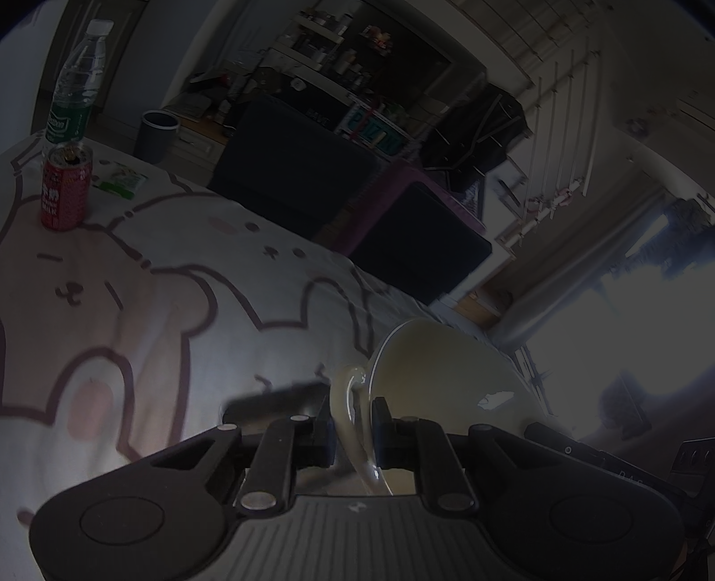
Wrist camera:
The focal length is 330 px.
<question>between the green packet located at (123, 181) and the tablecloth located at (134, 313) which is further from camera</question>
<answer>The green packet.</answer>
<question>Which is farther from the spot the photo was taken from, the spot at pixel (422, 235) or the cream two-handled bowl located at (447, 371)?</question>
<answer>The spot at pixel (422, 235).</answer>
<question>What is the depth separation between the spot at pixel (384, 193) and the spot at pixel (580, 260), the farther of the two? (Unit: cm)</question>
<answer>62.9 centimetres.</answer>
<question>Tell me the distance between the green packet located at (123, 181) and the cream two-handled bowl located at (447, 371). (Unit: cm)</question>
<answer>48.3 centimetres.</answer>
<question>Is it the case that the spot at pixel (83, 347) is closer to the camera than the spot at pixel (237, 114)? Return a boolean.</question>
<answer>True</answer>
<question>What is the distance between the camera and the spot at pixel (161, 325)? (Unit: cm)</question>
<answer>30.6 centimetres.</answer>
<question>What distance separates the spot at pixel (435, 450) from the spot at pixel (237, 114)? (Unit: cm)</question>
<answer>211.7 centimetres.</answer>
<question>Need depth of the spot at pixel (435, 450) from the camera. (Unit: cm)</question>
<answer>8.1 centimetres.</answer>
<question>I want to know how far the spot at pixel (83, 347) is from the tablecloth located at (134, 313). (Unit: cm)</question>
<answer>7.0 centimetres.</answer>
